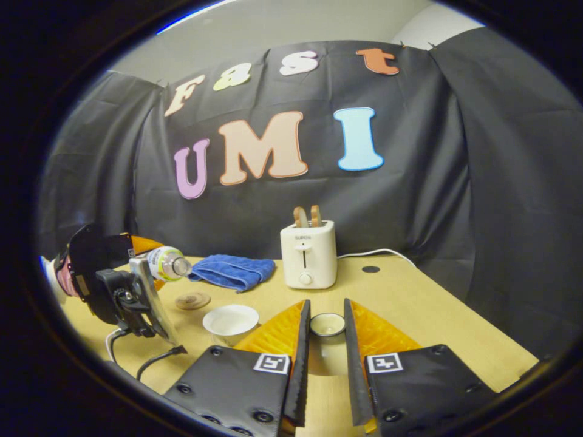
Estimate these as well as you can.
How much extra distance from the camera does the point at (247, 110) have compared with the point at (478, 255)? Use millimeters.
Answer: about 378 mm
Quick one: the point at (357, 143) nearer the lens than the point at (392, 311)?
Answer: nope
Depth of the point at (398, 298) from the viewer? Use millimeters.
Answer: about 351 mm
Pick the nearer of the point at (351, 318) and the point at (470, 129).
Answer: the point at (351, 318)
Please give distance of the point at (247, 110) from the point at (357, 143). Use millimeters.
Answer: about 562 mm
